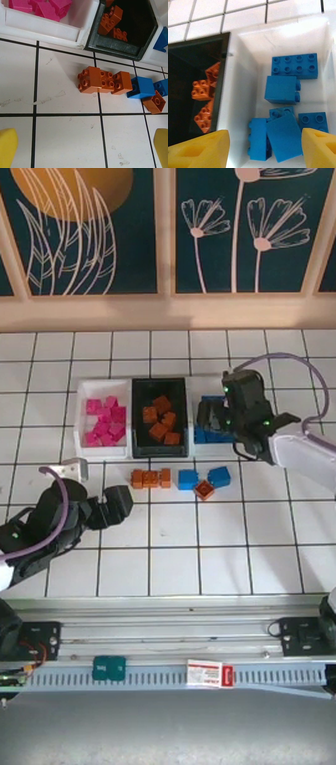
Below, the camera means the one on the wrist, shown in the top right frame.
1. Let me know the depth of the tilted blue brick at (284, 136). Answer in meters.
Depth: 0.131 meters.
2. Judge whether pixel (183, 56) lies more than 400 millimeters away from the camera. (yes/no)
no
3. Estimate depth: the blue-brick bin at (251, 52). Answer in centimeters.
It's roughly 19.8 centimeters from the lens.
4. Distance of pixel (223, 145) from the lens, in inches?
About 3.3 inches.
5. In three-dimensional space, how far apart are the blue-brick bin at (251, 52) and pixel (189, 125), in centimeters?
16.5 centimeters or so.
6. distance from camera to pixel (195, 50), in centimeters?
Roughly 21.0 centimeters from the viewpoint.
